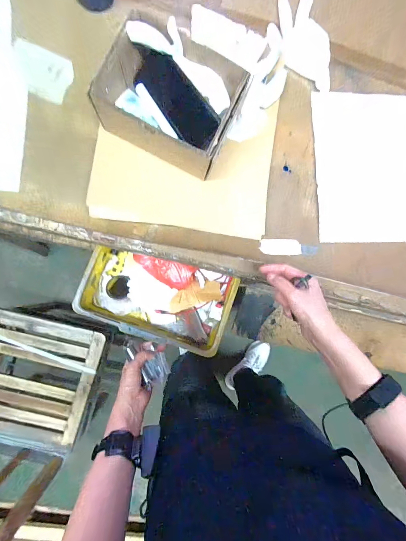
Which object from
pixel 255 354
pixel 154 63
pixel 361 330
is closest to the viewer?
pixel 154 63

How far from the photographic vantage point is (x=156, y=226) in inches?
19.36

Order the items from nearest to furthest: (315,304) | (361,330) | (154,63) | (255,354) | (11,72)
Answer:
(315,304) → (154,63) → (11,72) → (361,330) → (255,354)

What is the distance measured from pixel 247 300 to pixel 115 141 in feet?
1.636

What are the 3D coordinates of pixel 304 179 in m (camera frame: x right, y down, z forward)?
(0.197, -0.178, 0.536)

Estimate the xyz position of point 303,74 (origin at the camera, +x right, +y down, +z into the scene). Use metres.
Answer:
(0.200, -0.393, 0.550)

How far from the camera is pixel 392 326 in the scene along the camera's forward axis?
2.532 ft

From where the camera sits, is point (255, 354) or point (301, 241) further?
point (255, 354)

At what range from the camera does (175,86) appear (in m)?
0.440

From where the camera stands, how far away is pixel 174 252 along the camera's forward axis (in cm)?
50.1

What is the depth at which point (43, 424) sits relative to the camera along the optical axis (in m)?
0.857

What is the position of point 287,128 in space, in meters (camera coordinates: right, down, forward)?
(0.165, -0.276, 0.533)

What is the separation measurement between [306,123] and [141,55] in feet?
1.059

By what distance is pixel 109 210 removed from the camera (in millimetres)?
475

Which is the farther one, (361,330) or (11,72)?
(361,330)

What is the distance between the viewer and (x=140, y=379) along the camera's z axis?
53.7 cm

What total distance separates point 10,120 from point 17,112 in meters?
0.020

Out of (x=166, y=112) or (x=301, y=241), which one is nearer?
(x=166, y=112)

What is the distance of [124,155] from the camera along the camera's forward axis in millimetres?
488

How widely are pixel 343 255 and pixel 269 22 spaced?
0.489 meters

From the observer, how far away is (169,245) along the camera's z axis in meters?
0.499

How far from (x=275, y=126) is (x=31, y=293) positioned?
128.9 centimetres

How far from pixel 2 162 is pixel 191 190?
12.89 inches
